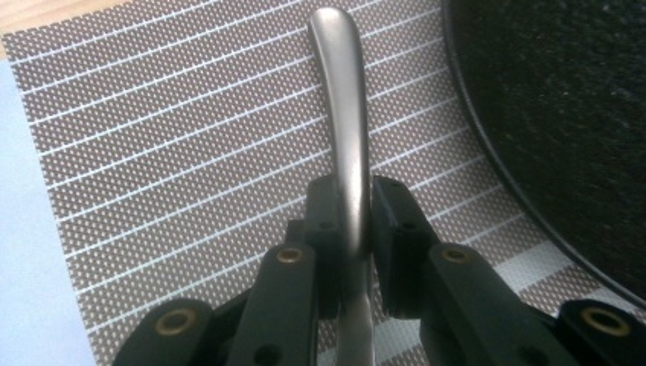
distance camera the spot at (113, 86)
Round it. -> about 5in
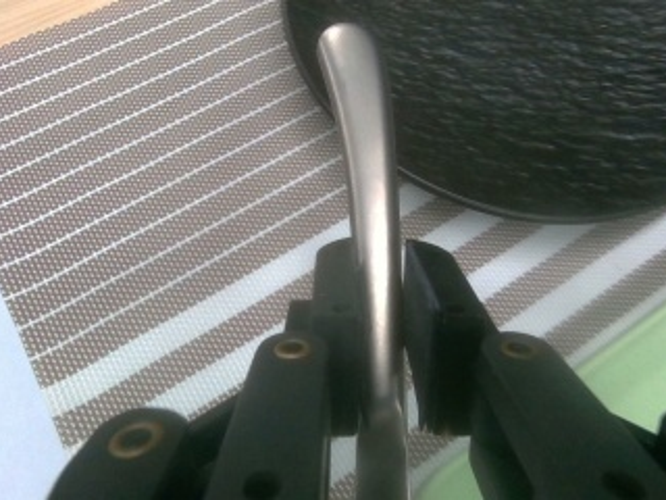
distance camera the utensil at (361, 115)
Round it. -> about 4in
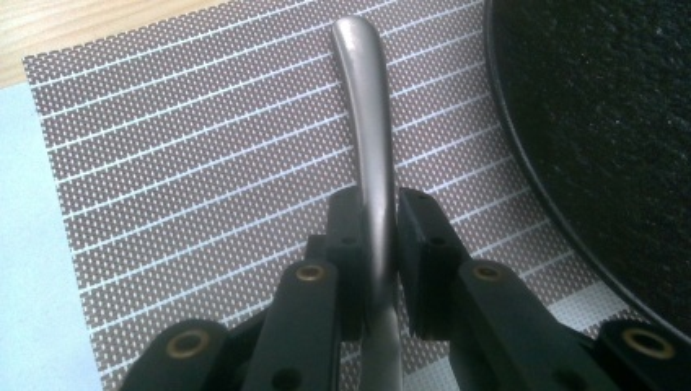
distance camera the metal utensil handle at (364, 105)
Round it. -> about 4in
